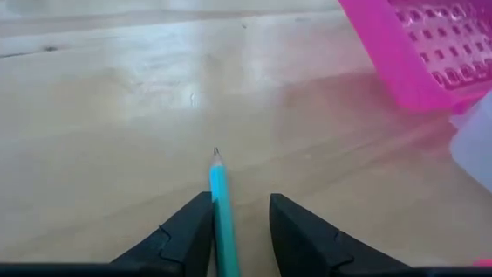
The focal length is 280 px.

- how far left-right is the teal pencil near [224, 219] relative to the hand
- left: 0.8 centimetres
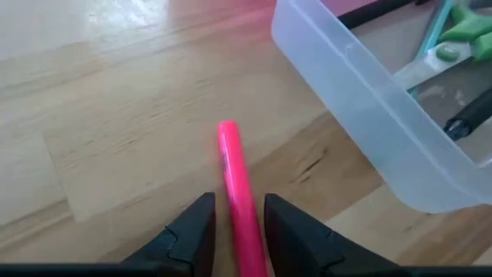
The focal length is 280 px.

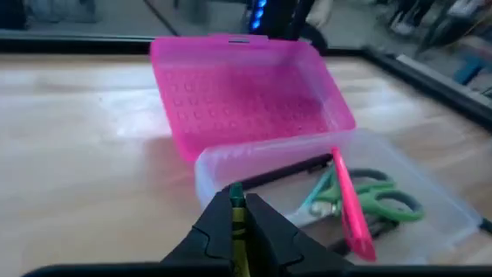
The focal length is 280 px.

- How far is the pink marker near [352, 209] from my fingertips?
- ~14.6 centimetres
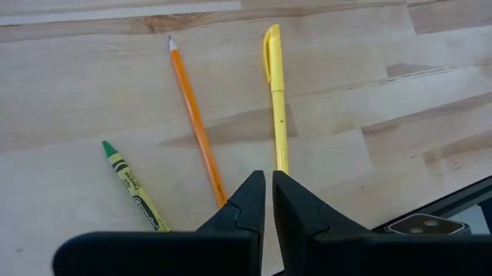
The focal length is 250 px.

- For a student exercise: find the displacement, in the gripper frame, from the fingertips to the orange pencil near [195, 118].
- left: 5.2 centimetres / up: 0.3 centimetres / forward: 9.5 centimetres
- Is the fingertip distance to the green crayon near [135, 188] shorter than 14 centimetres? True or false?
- true
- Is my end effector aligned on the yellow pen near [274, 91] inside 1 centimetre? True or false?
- false
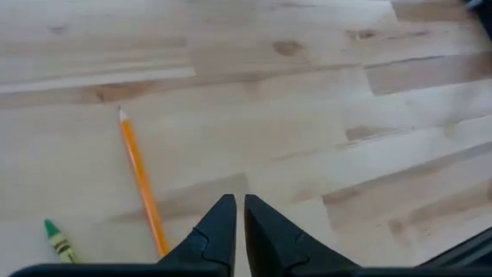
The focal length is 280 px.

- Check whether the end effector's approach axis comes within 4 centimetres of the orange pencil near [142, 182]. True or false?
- false
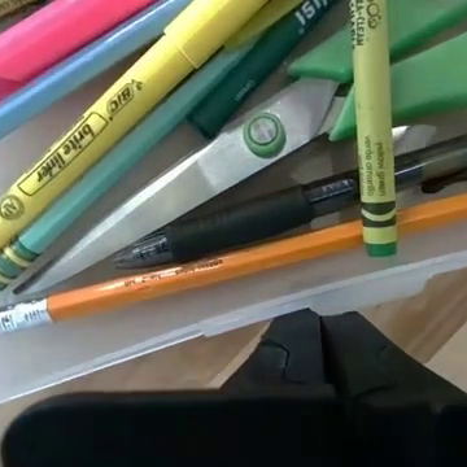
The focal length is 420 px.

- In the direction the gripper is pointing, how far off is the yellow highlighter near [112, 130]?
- ~1.0 centimetres
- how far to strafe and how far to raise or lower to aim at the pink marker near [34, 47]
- left: 7.2 centimetres / up: 6.4 centimetres
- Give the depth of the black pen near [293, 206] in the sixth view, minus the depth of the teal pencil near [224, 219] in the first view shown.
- 2.0 centimetres
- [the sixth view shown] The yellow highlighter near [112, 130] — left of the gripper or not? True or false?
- true
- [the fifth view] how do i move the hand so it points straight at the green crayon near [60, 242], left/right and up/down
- left: 11.3 centimetres / down: 5.9 centimetres
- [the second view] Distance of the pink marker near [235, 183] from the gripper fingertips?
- ~1.2 centimetres
